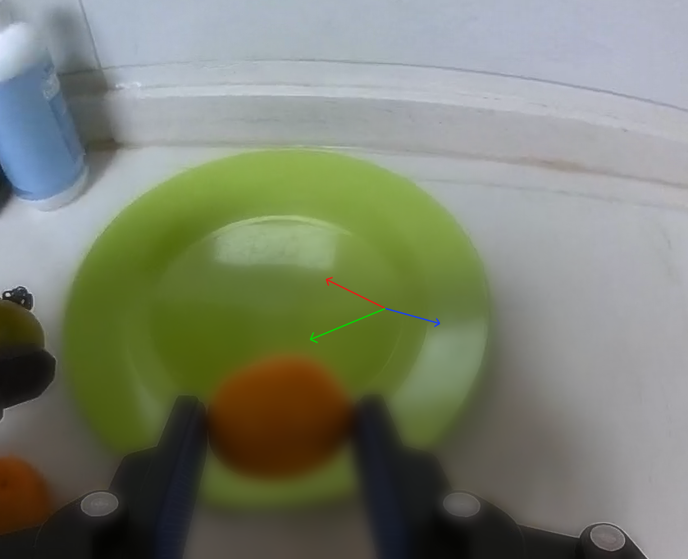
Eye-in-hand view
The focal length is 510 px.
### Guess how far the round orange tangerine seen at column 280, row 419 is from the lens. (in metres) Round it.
0.11

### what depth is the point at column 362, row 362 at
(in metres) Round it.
0.24

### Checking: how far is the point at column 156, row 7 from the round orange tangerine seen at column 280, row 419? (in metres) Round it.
0.30

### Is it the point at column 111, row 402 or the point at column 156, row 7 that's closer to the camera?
point at column 111, row 402

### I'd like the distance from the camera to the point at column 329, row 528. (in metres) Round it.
0.20

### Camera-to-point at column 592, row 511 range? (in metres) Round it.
0.20

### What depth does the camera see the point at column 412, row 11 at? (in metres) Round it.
0.29

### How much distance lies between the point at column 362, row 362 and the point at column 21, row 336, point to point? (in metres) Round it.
0.15

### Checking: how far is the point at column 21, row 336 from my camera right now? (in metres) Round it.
0.13

